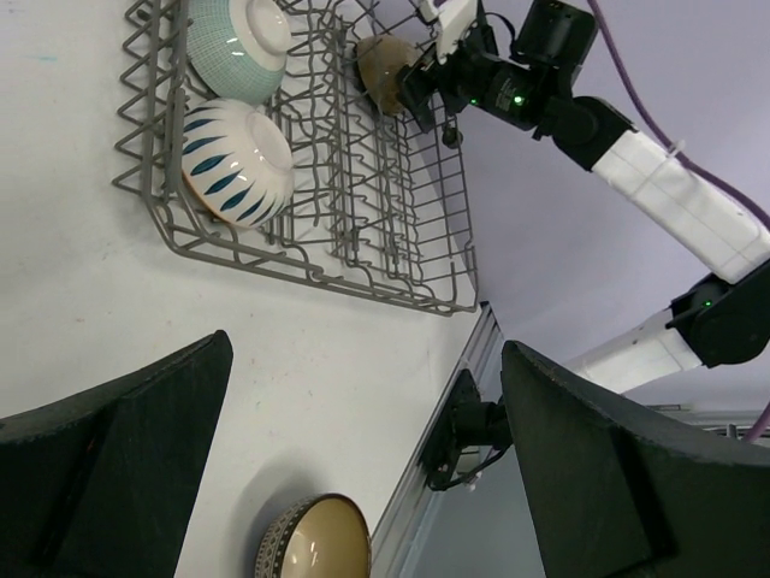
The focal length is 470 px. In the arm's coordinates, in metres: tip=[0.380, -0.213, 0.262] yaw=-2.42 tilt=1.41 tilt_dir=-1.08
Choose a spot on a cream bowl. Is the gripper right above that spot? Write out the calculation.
Cream bowl: pixel (236, 153)
Where the gripper would land: (45, 411)
Offset right in the picture ≈ 0.052 m
Offset up in the picture ≈ 0.195 m
Picture right, in the arm's axes = (cos(yaw), sin(yaw)) = (cos(-2.42), sin(-2.42)) = (-0.751, -0.661)
Picture up, in the arm's axes = (-sin(yaw), cos(yaw)) = (0.661, -0.751)
Move = offset right × picture right + offset up × picture up = 0.052 × (-0.751, -0.661) + 0.195 × (0.661, -0.751) = (0.090, -0.181) m
New position = tip + move = (0.380, -0.213) + (0.090, -0.181) = (0.470, -0.394) m
Distance to move = √(0.090² + (-0.181)²) = 0.202 m
Lined up (within 0.02 m)? 0.202 ≥ 0.02, so no
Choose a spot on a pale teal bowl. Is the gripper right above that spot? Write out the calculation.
Pale teal bowl: pixel (238, 39)
Where the gripper would land: (45, 411)
Offset right in the picture ≈ 0.040 m
Offset up in the picture ≈ 0.315 m
Picture right, in the arm's axes = (cos(yaw), sin(yaw)) = (cos(-2.42), sin(-2.42)) = (-0.751, -0.661)
Picture up, in the arm's axes = (-sin(yaw), cos(yaw)) = (0.661, -0.751)
Move = offset right × picture right + offset up × picture up = 0.040 × (-0.751, -0.661) + 0.315 × (0.661, -0.751) = (0.178, -0.263) m
New position = tip + move = (0.380, -0.213) + (0.178, -0.263) = (0.558, -0.476) m
Distance to move = √(0.178² + (-0.263)²) = 0.318 m
Lined up (within 0.02 m)? 0.318 ≥ 0.02, so no
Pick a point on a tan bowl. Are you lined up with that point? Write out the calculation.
Tan bowl: pixel (319, 538)
Where the gripper would land: (45, 411)
Offset right in the picture ≈ 0.235 m
Offset up in the picture ≈ -0.081 m
Picture right, in the arm's axes = (cos(yaw), sin(yaw)) = (cos(-2.42), sin(-2.42)) = (-0.751, -0.661)
Picture up, in the arm's axes = (-sin(yaw), cos(yaw)) = (0.661, -0.751)
Move = offset right × picture right + offset up × picture up = 0.235 × (-0.751, -0.661) + (-0.081) × (0.661, -0.751) = (-0.230, -0.095) m
New position = tip + move = (0.380, -0.213) + (-0.230, -0.095) = (0.150, -0.308) m
Distance to move = √((-0.230)² + (-0.095)²) = 0.249 m
Lined up (within 0.02 m)? 0.249 ≥ 0.02, so no
